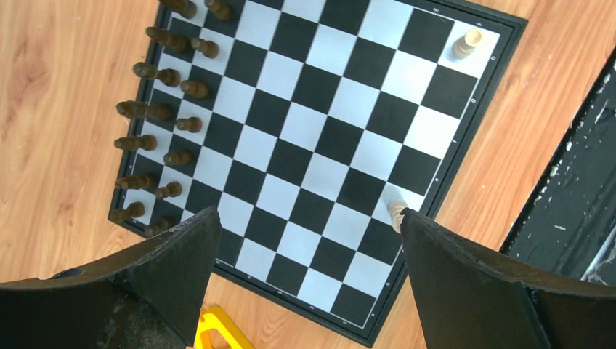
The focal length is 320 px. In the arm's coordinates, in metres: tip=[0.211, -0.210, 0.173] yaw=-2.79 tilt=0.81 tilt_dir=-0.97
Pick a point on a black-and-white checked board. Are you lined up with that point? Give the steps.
Black-and-white checked board: at (338, 110)
Where the gripper would land if it went straight down: (349, 180)
Error right in the picture ≈ -0.011 m
Error up in the picture ≈ 0.061 m
Picture right, in the arm's axes = (cos(yaw), sin(yaw)) = (cos(-2.79), sin(-2.79)) = (-0.939, -0.344)
Picture up, in the arm's axes = (-sin(yaw), cos(yaw)) = (0.344, -0.939)
Move = error right · picture right + error up · picture up = -0.011 · (-0.939, -0.344) + 0.061 · (0.344, -0.939) = (0.031, -0.053) m
Goal = tip + move = (0.211, -0.210) + (0.031, -0.053) = (0.242, -0.263) m
Length of the move = √(0.031² + (-0.053)²) = 0.061 m
Lined up (within 0.02 m)? 0.061 ≥ 0.02, so no
